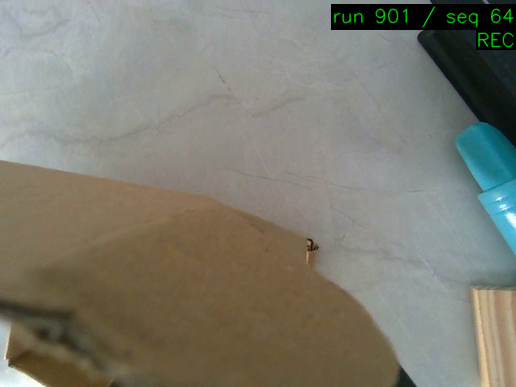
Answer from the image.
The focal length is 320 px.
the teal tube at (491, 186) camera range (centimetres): 17.1
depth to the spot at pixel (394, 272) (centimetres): 20.2
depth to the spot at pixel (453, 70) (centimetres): 19.4
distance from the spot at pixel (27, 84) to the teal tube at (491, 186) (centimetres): 40.8
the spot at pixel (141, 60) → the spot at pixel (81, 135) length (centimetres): 9.0
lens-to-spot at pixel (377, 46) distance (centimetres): 21.7
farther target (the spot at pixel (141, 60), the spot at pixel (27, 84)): spot at pixel (27, 84)
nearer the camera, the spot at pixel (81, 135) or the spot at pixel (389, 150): spot at pixel (389, 150)
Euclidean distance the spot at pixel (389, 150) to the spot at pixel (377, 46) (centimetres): 7.4
